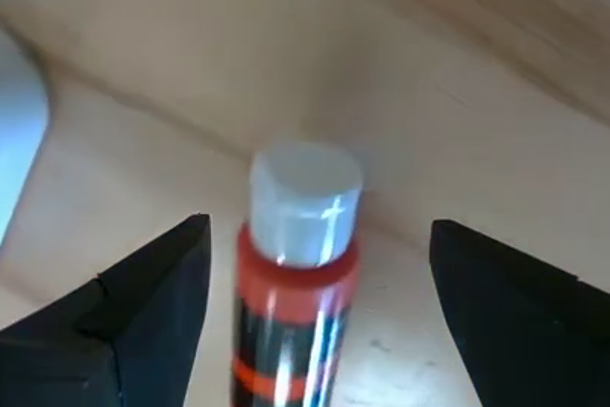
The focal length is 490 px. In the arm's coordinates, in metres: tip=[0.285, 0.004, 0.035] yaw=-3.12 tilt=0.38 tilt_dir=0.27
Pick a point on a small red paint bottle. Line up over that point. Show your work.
Small red paint bottle: pixel (296, 284)
Where the gripper would land: (328, 227)
Offset right in the picture ≈ -0.007 m
Offset up in the picture ≈ -0.016 m
Picture right, in the arm's axes = (cos(yaw), sin(yaw)) = (cos(-3.12), sin(-3.12)) = (-1.000, -0.022)
Picture up, in the arm's axes = (-sin(yaw), cos(yaw)) = (0.022, -1.000)
Move = offset right × picture right + offset up × picture up = -0.007 × (-1.000, -0.022) + (-0.016) × (0.022, -1.000) = (0.007, 0.016) m
New position = tip + move = (0.285, 0.004) + (0.007, 0.016) = (0.292, 0.020) m
Length of the move = √(0.007² + 0.016²) = 0.017 m
Already lined up (within 0.02 m)? 0.017 < 0.02, so yes
